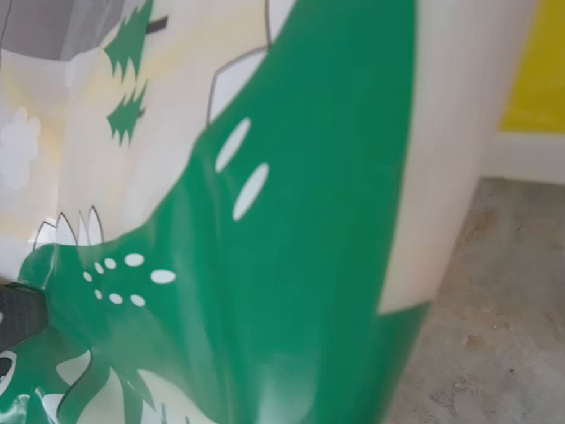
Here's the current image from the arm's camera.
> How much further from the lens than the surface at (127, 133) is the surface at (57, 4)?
54.9 centimetres
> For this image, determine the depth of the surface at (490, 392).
21.2 centimetres
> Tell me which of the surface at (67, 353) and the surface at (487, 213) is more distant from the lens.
the surface at (487, 213)
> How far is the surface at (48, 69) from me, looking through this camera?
21.4 centimetres
